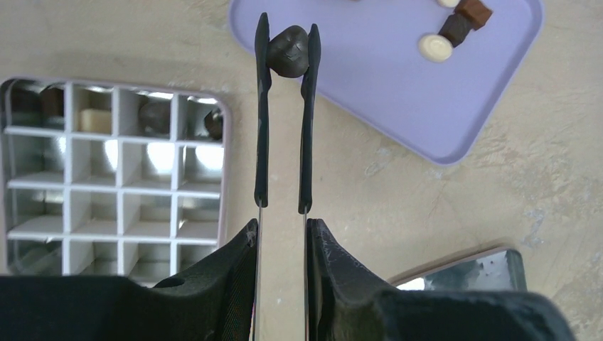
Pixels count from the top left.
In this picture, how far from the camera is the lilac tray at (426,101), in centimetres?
35.1 centimetres
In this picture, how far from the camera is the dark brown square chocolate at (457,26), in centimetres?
32.6 centimetres
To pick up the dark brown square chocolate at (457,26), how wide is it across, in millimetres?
28 millimetres
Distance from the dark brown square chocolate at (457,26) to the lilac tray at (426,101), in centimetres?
8.3 centimetres
